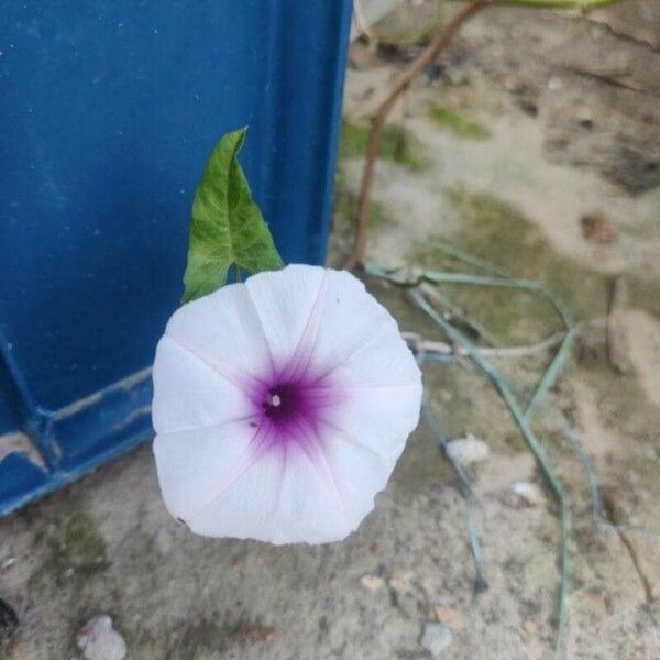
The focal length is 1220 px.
[request] Before I do anything, I need to know how wide the morning glory flower at [281, 406] is.
[reply] 8cm
[request] Could you estimate how far the green leaf at [227, 223] is from the camera?
[reply] 37cm
